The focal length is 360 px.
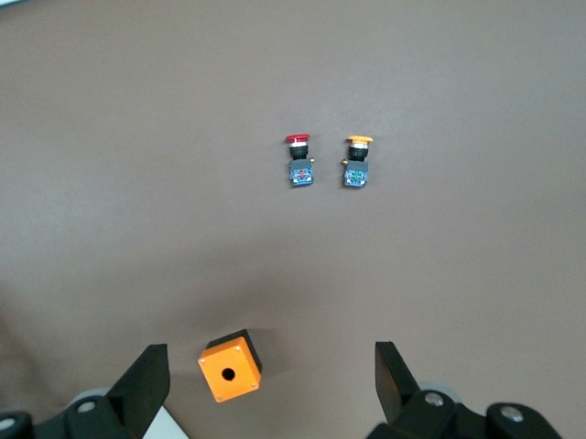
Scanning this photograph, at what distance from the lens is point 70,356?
2.025 feet

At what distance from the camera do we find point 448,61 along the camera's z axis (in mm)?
543

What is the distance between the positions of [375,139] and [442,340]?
35.6cm

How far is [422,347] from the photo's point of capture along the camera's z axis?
0.60m

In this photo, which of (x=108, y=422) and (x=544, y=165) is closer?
(x=108, y=422)

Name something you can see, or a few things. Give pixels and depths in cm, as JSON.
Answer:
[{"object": "orange box", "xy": [230, 367], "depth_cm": 54.6}]

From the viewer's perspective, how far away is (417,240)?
577 mm

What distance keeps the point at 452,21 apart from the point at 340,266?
41.8 centimetres

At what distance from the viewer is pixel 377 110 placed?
55.5 centimetres

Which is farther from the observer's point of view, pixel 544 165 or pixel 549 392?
pixel 549 392

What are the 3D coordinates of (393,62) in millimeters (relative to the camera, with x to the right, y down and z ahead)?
(152, -245, 545)

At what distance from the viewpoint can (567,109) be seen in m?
0.55

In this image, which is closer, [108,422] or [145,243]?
[108,422]

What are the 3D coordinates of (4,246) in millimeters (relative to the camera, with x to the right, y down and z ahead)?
(-495, 43, 597)

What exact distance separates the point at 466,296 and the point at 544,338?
6.02 inches

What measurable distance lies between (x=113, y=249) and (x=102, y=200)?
83 millimetres

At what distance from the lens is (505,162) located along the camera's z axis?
558 mm

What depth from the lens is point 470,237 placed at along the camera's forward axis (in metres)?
0.57
